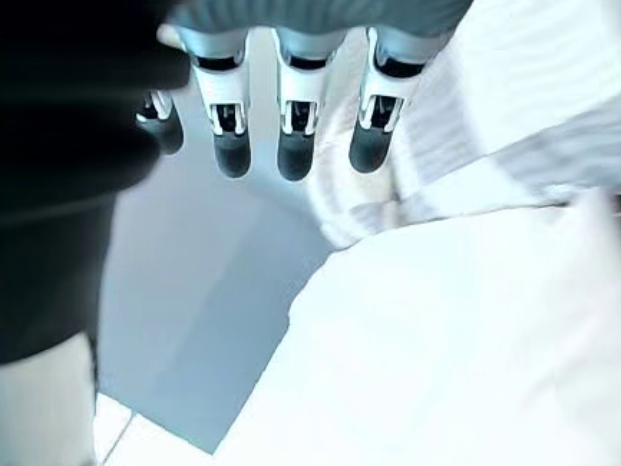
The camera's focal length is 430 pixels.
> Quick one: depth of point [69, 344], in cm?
6.5 cm
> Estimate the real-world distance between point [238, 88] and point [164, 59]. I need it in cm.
9.8 cm
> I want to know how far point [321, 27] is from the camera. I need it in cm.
9.2 cm
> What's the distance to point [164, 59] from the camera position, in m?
0.062 m
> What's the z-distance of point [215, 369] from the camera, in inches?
59.4 in
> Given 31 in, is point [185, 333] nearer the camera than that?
nope
